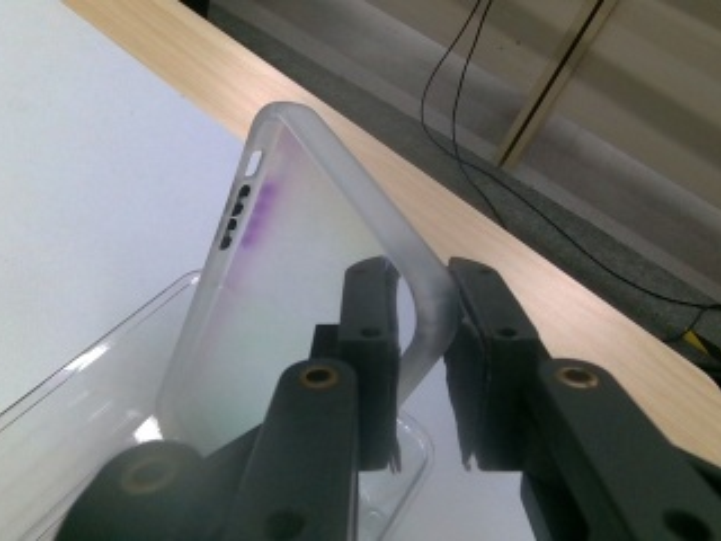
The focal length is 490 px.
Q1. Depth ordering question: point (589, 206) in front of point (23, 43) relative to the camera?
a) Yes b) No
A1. b

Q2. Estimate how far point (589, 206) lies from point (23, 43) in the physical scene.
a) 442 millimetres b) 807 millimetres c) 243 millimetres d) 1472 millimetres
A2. d

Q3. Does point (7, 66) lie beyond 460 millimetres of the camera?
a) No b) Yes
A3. a

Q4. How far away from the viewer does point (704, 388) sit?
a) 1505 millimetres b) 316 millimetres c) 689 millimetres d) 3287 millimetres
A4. b

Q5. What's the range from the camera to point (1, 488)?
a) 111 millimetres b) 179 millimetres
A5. b

